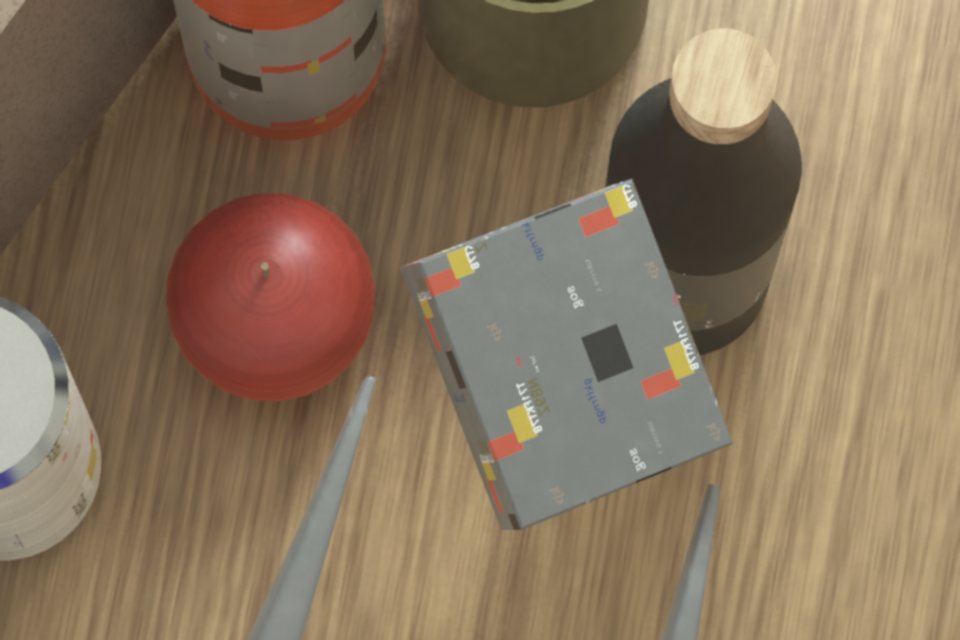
| depth at the bottle at column 713, row 179 (metres) | 1.21 |
| the box at column 567, row 356 z-depth (metres) | 1.15 |
| distance between the bottle at column 713, row 179 and the spot at column 270, row 362 (metres) | 0.19 |
| the spot at column 258, row 255 range from camera (metres) | 1.32 |
